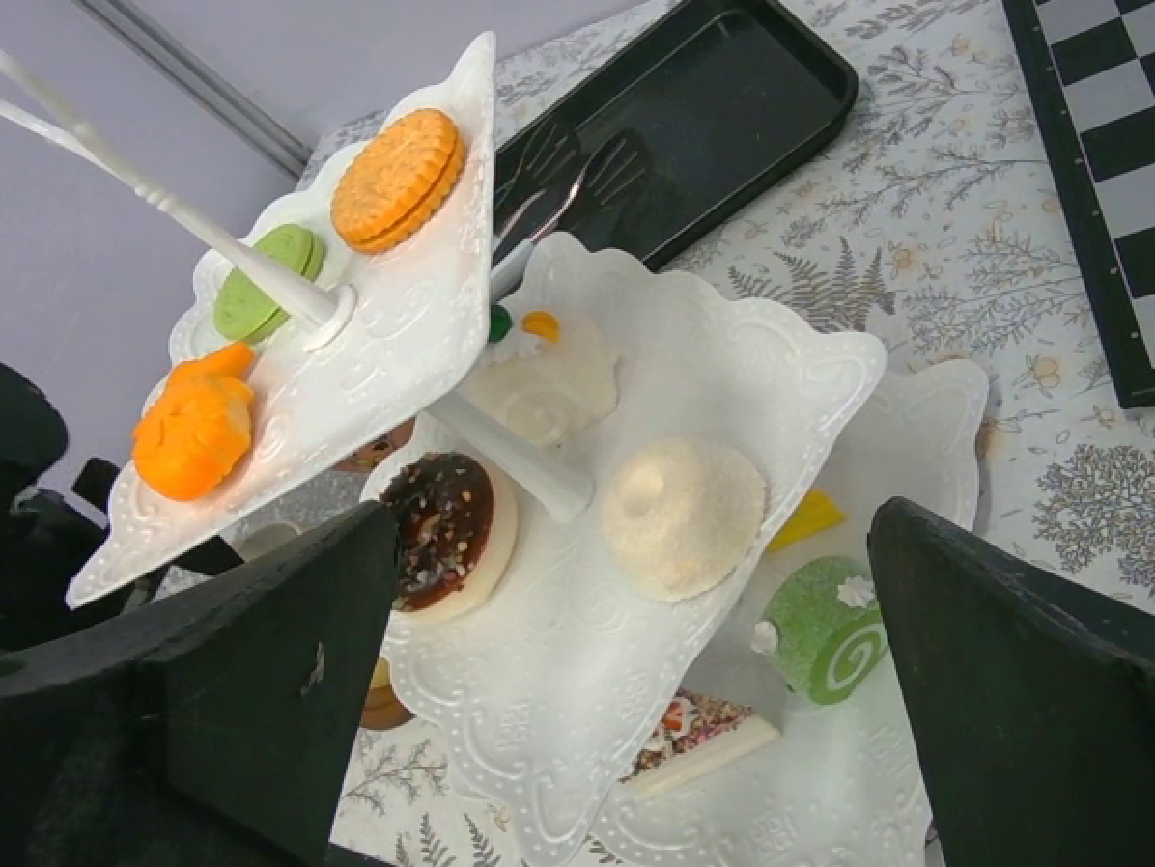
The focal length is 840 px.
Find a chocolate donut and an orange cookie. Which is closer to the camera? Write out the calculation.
Chocolate donut: pixel (450, 499), depth ≈ 32.8 cm
Orange cookie: pixel (393, 176), depth ≈ 24.3 cm
Depths: 24.3 < 32.8
Closer: orange cookie
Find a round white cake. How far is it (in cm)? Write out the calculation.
Position in the image: (682, 501)
Endpoints: (624, 570), (740, 454)
Apparent size = sqrt((740 - 624)^2 + (570 - 454)^2) = 164 px
Real size ≈ 5.3 cm
Depth = focal length * real size / apparent size = 840 * 5.3 / 164 = 27.1 cm
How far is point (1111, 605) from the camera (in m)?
0.09
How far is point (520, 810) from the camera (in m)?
0.27
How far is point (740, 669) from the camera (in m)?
0.39
